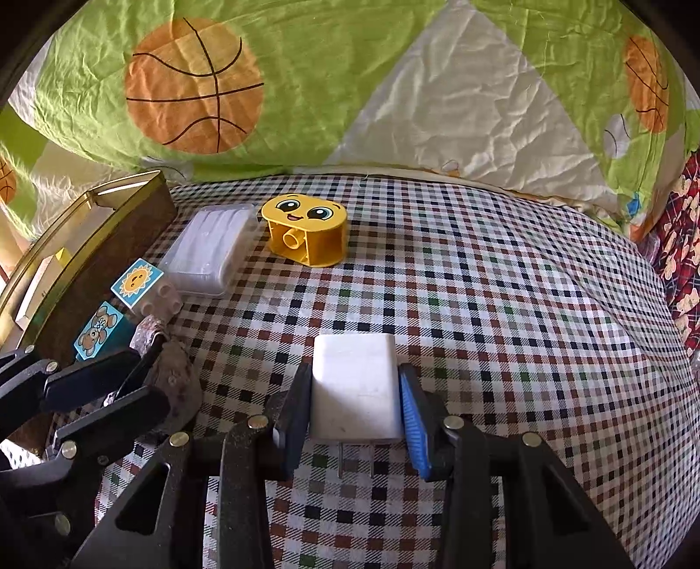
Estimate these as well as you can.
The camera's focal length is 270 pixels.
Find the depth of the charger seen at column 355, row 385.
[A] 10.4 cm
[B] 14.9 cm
A
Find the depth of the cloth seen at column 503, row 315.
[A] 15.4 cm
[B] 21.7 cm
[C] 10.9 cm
A
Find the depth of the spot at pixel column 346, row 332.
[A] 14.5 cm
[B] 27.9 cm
A
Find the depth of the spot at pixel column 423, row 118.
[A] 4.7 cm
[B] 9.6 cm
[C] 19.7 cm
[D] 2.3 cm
C
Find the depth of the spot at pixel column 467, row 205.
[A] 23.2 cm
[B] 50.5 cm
A
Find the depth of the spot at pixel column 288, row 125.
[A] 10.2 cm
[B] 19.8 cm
B
